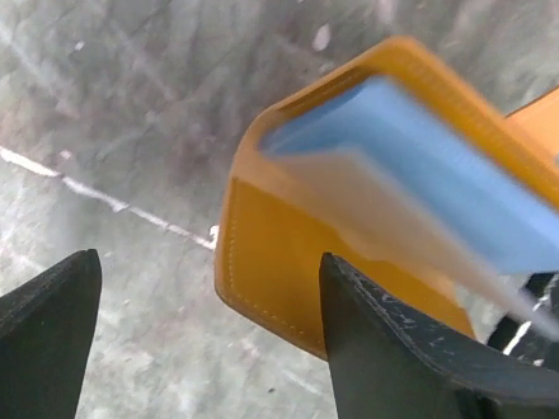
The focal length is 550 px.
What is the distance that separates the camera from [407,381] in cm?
7.9

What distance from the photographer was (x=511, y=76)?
0.705 ft

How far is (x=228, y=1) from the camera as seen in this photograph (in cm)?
18.0

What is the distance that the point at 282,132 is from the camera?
0.160 m

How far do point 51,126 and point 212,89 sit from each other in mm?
56

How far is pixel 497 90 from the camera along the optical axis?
0.215m

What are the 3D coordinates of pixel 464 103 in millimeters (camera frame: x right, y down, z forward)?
(46, -27, 141)

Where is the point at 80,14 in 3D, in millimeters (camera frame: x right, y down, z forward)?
(-64, -63, 170)

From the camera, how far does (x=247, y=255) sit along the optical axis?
150 millimetres

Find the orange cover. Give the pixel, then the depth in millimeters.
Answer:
(278, 260), 155 millimeters

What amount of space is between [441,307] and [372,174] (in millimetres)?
60

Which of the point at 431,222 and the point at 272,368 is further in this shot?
the point at 272,368

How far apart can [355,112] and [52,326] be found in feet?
0.286

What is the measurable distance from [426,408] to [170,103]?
141 mm

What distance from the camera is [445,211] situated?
15.6 centimetres

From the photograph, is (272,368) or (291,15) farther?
(272,368)

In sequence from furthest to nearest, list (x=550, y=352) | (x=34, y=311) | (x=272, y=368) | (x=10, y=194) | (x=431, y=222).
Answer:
(x=550, y=352)
(x=272, y=368)
(x=10, y=194)
(x=431, y=222)
(x=34, y=311)

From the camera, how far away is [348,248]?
6.93 inches
